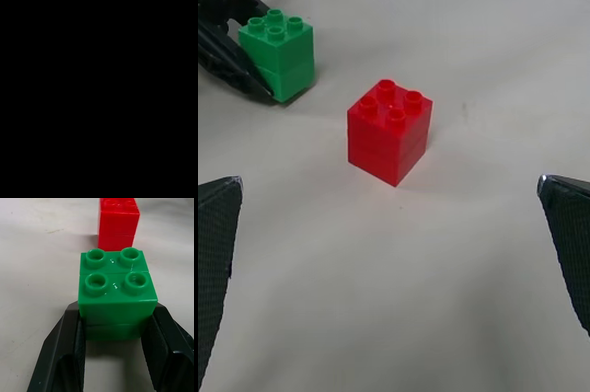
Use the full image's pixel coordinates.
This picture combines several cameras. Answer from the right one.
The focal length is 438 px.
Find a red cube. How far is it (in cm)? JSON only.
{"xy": [387, 130], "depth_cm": 19.8}
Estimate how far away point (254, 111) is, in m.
0.255
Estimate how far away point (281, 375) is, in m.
0.155
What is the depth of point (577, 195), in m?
0.085
